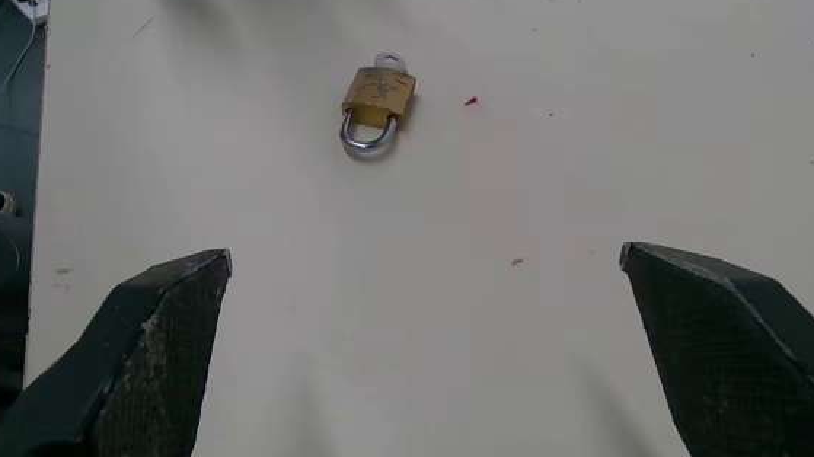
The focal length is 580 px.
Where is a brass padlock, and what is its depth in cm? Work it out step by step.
Location: (382, 89)
Opposite edges: (349, 92), (403, 118)
Size in the image = √((403 - 349)² + (118 - 92)²) = 60 px
Actual size ≈ 2.3 cm
Depth = focal length × actual size / size in the image = 580 × 2.3 / 60 = 22.2 cm
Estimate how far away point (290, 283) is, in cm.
17.7
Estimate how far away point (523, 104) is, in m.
0.223
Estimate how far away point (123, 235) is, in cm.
19.2
